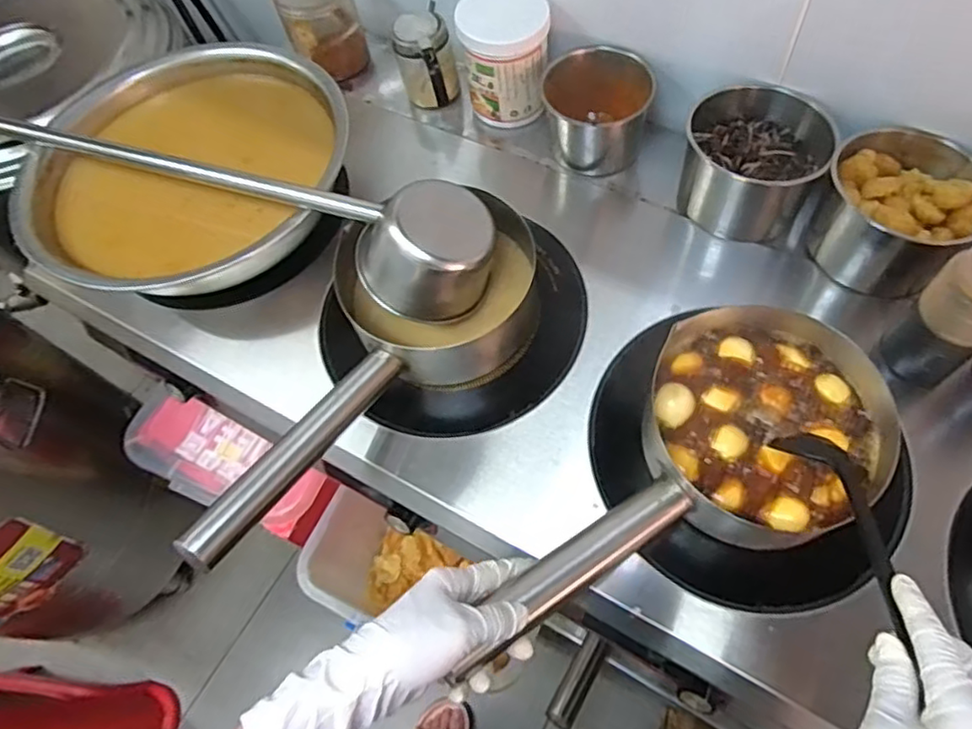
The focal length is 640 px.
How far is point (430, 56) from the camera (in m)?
0.842
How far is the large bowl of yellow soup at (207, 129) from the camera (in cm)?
76.4
